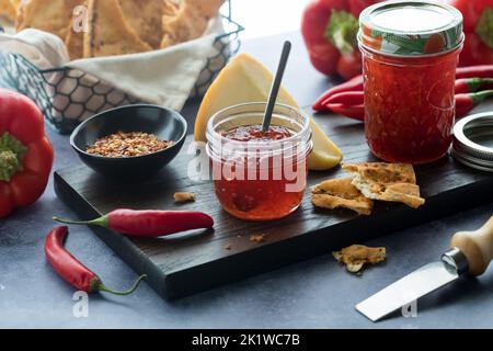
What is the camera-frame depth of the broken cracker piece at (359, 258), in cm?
181.2
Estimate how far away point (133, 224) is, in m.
1.835
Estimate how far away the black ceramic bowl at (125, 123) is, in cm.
212.5
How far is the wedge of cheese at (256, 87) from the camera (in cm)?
207.4
